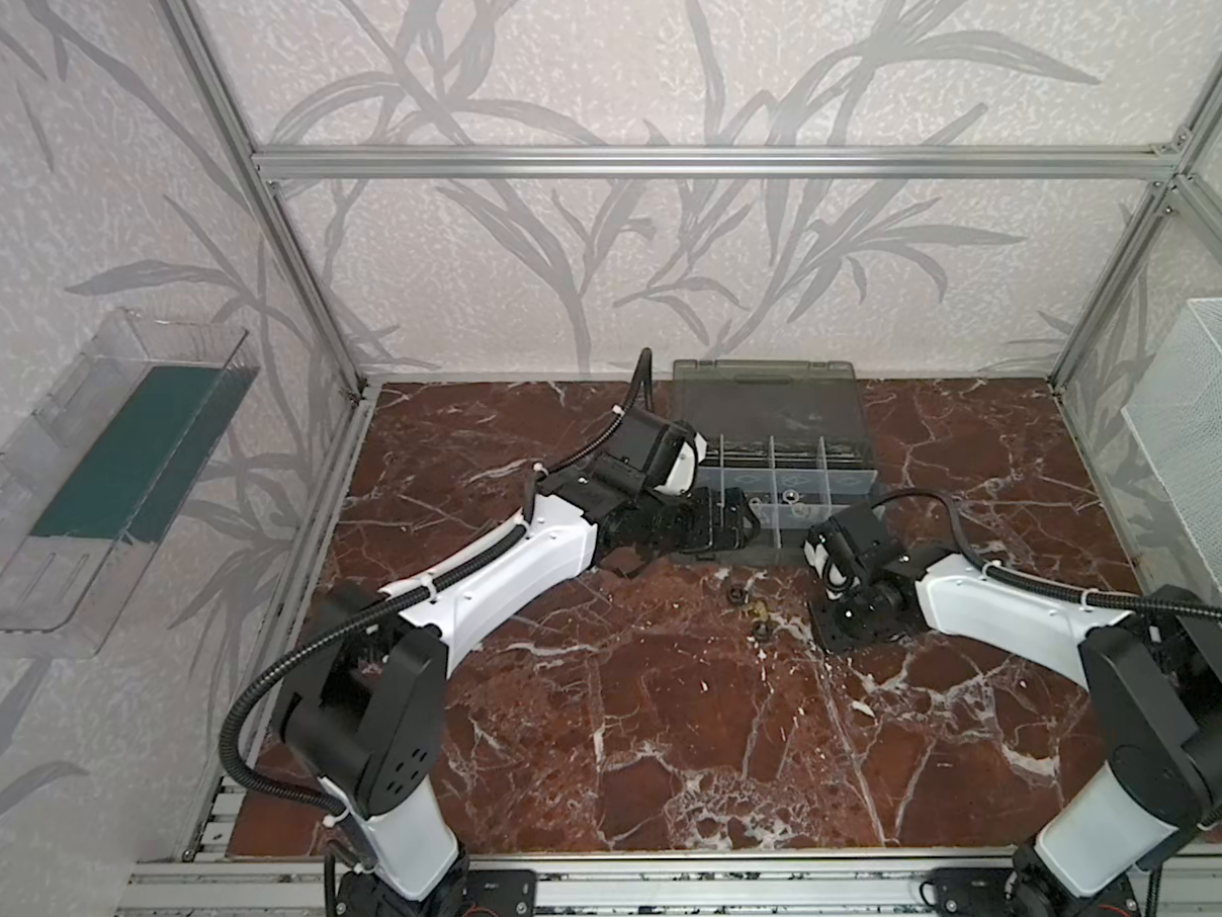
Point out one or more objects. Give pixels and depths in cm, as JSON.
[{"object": "aluminium frame post", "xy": [1109, 288], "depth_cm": 111.4}, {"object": "aluminium back crossbar", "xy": [1108, 163], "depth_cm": 96.9}]
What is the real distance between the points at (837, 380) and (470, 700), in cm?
75.6
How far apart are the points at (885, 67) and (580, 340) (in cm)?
59.9
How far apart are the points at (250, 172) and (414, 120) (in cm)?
22.1
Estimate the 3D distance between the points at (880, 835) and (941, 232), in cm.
79.5
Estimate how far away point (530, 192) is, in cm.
102.4
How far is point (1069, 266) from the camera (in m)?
1.127
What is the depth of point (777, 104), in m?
0.935
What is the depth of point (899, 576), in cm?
67.2
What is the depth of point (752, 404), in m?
1.247
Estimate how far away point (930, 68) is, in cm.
90.4
